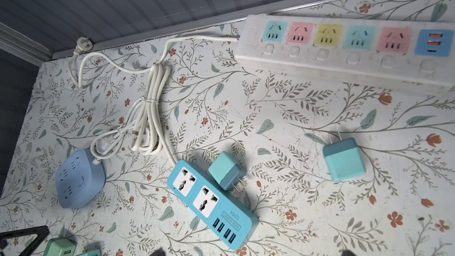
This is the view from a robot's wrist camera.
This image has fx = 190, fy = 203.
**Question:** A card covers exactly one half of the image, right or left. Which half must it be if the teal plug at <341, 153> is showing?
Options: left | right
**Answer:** left

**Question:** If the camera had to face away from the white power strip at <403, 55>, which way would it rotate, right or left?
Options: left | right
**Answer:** left

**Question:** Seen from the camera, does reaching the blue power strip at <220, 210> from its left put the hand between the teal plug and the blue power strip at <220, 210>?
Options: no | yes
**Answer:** no

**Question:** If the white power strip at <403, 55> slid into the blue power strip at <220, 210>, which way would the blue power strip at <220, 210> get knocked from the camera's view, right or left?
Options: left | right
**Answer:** left

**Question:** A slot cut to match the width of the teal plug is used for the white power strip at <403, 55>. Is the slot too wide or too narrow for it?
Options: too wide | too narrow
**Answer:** too narrow

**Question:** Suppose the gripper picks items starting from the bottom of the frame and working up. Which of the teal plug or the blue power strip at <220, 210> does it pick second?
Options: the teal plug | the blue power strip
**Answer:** the teal plug

